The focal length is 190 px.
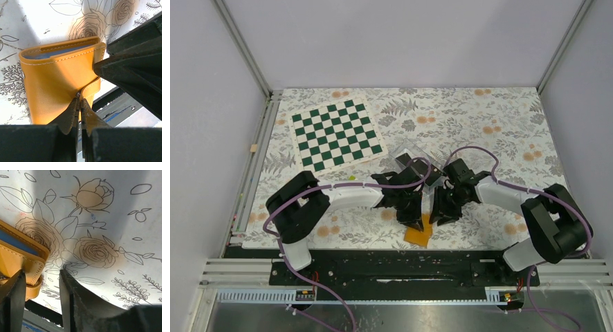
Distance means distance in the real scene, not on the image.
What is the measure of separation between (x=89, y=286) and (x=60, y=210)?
0.225ft

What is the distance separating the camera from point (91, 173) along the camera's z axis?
87mm

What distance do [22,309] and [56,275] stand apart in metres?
0.039

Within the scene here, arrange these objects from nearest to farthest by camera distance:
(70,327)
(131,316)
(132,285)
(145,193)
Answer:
(131,316) → (145,193) → (70,327) → (132,285)

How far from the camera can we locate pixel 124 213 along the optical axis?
0.096 m

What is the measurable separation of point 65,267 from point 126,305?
0.178 ft

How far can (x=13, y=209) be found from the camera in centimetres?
11.9

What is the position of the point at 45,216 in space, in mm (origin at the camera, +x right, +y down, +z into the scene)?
(-22, -21, 115)

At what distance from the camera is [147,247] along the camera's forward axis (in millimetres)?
106

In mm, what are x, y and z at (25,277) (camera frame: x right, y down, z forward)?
(-45, 21, 147)

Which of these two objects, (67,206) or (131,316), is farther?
(67,206)

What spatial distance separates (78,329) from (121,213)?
0.188ft

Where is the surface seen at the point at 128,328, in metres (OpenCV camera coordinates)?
(0.010, 0.017, 0.043)

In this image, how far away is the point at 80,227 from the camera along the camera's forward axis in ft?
0.364

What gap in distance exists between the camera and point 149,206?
0.293 ft

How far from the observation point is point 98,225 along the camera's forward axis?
106mm

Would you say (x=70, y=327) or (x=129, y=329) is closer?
(x=129, y=329)

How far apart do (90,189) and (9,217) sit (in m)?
0.064

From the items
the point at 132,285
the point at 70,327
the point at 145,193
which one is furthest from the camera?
the point at 132,285

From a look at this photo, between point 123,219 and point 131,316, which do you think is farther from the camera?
point 123,219

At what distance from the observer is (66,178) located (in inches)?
3.65

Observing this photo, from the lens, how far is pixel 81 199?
3.85 inches
